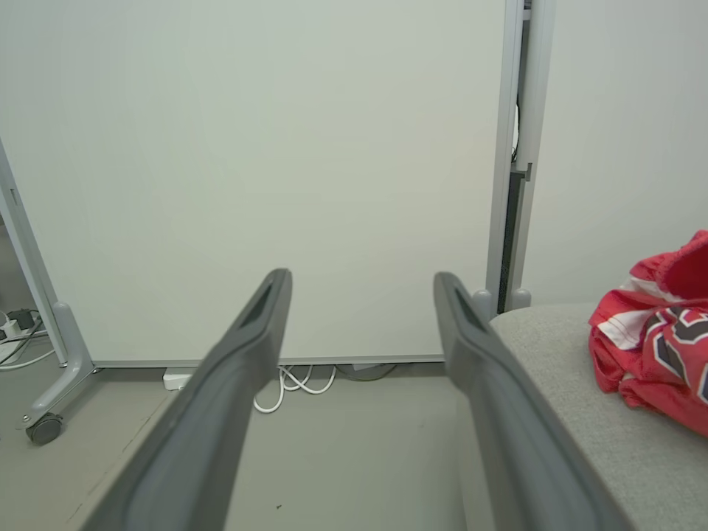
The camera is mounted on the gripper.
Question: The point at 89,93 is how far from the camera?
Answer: around 26.0 inches

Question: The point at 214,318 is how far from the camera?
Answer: around 32.7 inches

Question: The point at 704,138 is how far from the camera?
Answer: around 23.8 inches

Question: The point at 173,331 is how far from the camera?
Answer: around 33.6 inches

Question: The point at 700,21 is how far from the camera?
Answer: around 21.0 inches

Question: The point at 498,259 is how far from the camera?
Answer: around 28.9 inches

